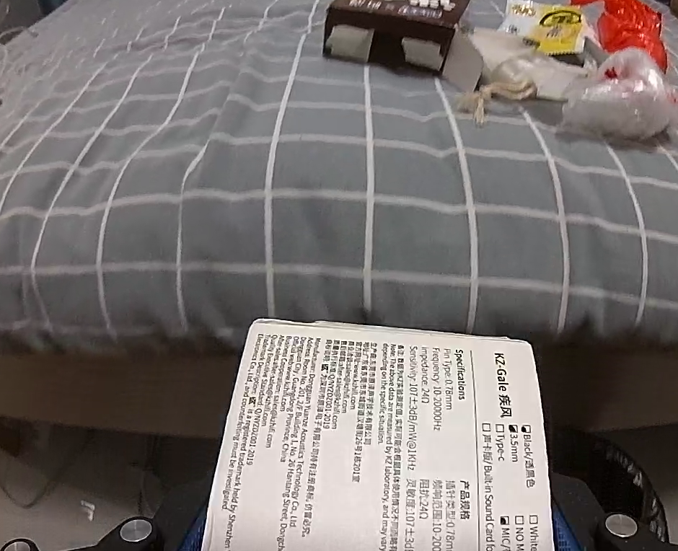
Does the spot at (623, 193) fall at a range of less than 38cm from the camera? Yes
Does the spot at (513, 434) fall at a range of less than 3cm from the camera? No
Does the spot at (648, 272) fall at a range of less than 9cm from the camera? No
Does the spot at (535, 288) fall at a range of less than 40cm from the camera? Yes
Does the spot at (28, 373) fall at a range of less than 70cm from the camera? Yes
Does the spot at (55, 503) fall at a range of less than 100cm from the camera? Yes
